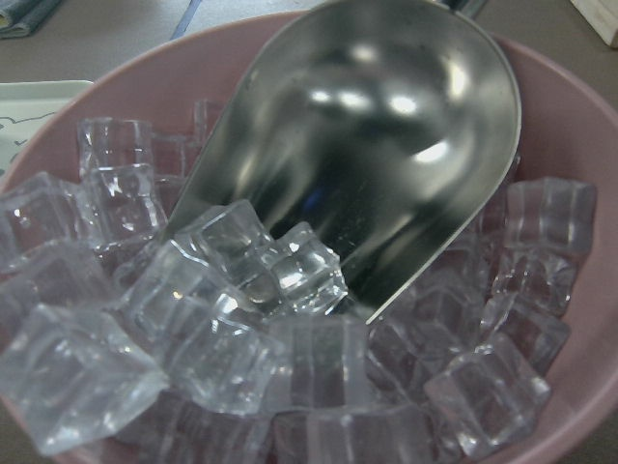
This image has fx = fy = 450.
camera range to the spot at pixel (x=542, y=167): 17.3 cm.
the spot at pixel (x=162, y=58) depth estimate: 19.5 cm.
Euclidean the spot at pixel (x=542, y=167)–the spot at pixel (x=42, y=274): 17.3 cm.
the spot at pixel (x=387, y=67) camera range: 17.4 cm.
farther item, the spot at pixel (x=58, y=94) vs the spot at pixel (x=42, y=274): The spot at pixel (x=58, y=94).
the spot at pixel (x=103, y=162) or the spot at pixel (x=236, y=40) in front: The spot at pixel (x=103, y=162).
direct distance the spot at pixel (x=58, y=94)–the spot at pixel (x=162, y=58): 20.3 cm.
